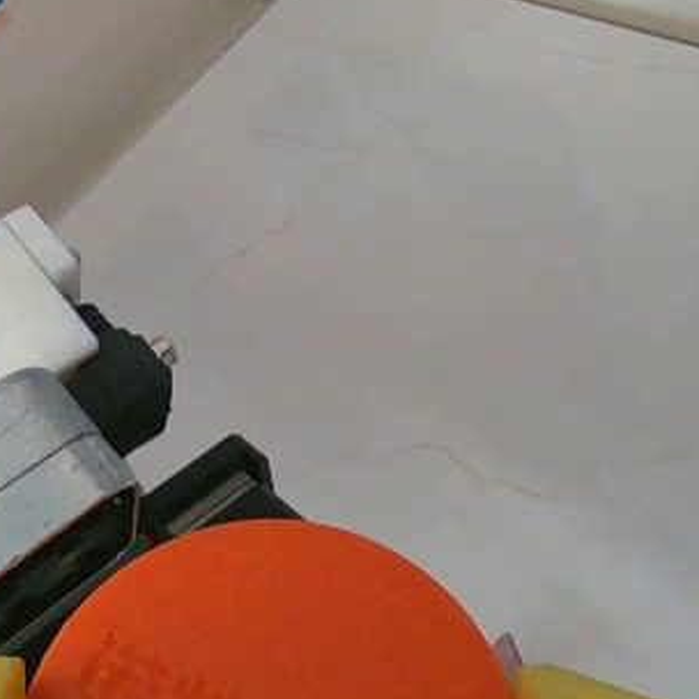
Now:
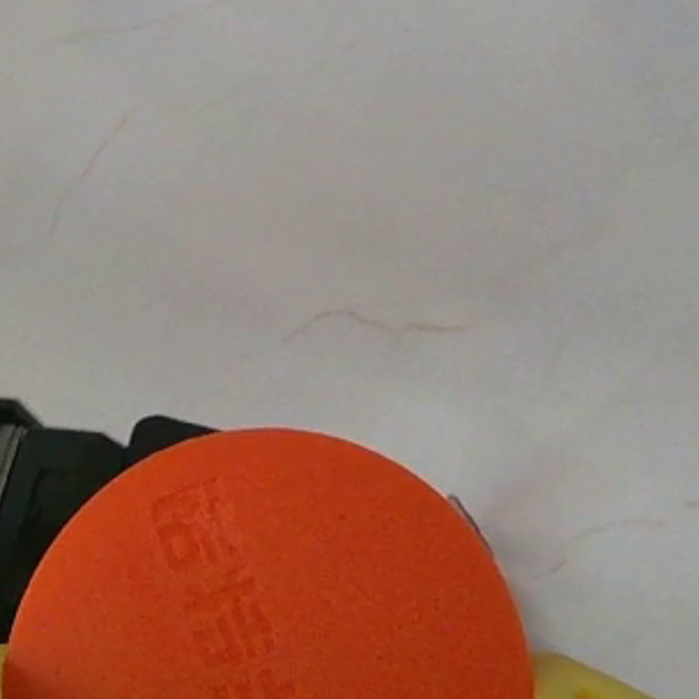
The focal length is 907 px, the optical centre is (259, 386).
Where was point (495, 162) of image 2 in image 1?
[612, 369]
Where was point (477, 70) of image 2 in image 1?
[617, 289]
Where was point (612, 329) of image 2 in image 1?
[674, 542]
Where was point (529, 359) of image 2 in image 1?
[595, 543]
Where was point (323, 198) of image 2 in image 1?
[452, 347]
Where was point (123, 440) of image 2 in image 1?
hidden
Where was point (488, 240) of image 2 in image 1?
[587, 431]
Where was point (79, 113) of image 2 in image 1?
[253, 200]
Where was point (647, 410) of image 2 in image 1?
[685, 618]
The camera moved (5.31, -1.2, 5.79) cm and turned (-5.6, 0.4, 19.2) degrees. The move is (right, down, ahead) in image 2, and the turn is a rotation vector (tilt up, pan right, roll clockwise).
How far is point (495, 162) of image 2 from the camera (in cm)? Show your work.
Same point in image 1: (612, 369)
Lens distortion: small
Without the rotation = (612, 369) rotated by (5.6, -0.4, -19.2) degrees = (569, 166)
Shift in x = 569 - 495 = 74 px
Pixels from centre = 569 - 259 = 310 px
Depth = (focal length * move right - pixels from centre * move ahead) / shift = (907 * 5.31 - 310 * 5.79) / 74 = (4816.17 - 1794.9) / 74 = 3021.27 / 74 = 40.8 cm
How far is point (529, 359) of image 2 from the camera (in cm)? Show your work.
Same point in image 1: (595, 543)
Lens distortion: small
Without the rotation = (595, 543) rotated by (5.6, -0.4, -19.2) degrees = (604, 338)
Shift in x = 604 - 529 = 75 px
Pixels from centre = 604 - 259 = 345 px
Depth = (focal length * move right - pixels from centre * move ahead) / shift = (907 * 5.31 - 345 * 5.79) / 75 = (4816.17 - 1997.55) / 75 = 2818.62 / 75 = 37.6 cm
